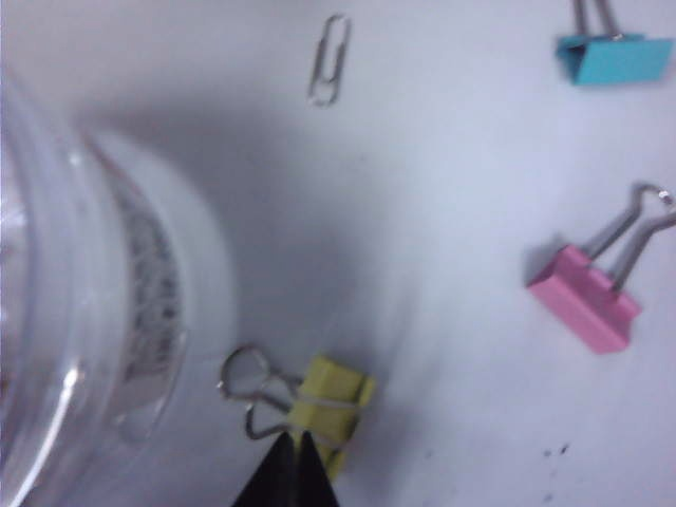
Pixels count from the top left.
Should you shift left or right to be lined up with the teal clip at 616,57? Right
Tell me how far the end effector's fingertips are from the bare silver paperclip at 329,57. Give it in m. 0.103 m
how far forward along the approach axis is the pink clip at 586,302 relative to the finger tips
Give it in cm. 3.6 cm
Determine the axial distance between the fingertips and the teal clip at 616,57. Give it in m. 0.080 m
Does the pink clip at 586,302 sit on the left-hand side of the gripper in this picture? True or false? False
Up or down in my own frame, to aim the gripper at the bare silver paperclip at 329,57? Up
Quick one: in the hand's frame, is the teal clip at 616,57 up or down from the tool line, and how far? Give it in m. 0.058 m up
